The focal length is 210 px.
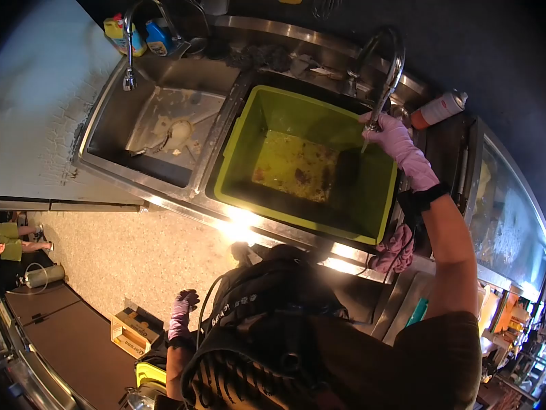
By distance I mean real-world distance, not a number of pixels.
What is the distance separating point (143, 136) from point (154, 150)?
9.8 centimetres

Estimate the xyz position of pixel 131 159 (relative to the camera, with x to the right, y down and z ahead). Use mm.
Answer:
(-618, -202, 753)

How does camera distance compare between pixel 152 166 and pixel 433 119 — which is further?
pixel 152 166

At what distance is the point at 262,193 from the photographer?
77.0 cm

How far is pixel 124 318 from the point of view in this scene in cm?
104.0

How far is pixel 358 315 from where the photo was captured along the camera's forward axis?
64.1 cm

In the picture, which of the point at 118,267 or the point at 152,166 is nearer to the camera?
the point at 152,166

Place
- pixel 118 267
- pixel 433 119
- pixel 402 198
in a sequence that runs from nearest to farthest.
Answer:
pixel 402 198 < pixel 433 119 < pixel 118 267

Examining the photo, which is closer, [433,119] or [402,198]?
[402,198]

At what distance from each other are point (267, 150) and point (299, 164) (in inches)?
5.11

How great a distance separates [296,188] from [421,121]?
0.491 m

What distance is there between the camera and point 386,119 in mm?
339

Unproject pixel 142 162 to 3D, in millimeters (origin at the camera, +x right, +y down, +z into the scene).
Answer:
(-555, -185, 759)

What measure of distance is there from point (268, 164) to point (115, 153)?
2.338 ft

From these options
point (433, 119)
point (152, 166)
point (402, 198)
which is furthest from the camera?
point (152, 166)

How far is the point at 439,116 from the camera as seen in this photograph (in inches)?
16.62

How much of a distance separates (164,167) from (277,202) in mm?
481

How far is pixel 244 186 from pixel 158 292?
1047mm

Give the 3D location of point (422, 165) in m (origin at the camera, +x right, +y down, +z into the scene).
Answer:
(0.254, -0.070, 0.288)

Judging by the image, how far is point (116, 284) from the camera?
3.904 feet

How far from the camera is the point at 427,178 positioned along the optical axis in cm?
27.8

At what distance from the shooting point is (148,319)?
46.13 inches

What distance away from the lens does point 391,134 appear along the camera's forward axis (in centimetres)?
33.1
